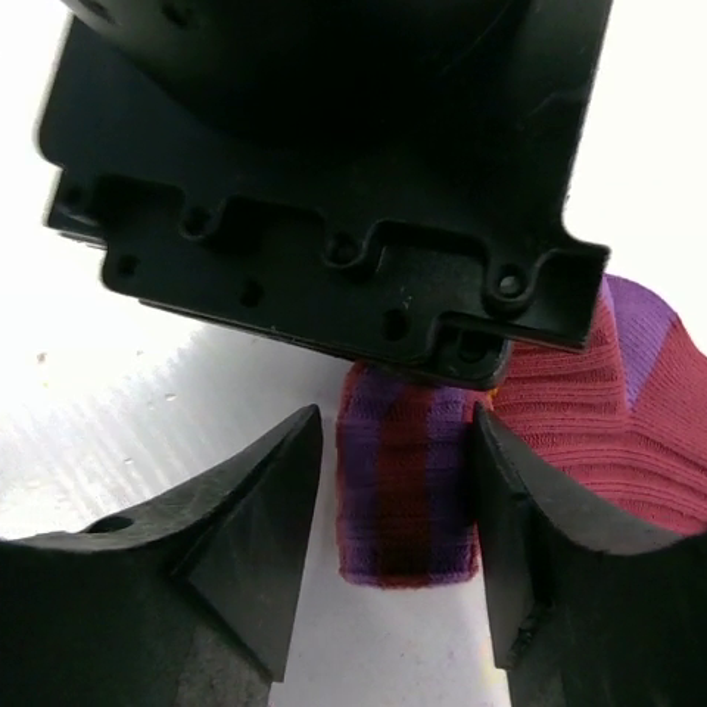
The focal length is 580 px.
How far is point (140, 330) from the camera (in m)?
0.161
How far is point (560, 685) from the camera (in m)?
0.065
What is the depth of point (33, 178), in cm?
16.5
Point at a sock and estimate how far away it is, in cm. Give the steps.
Position in the image: (404, 522)
Endpoints: (400, 586), (414, 383)
Apparent size = sqrt((414 - 400)^2 + (586 - 383)^2) = 203 px
Actual size: about 4.8 cm
Distance from the camera = focal length * actual size / apparent size = 580 * 4.8 / 203 = 13.7 cm
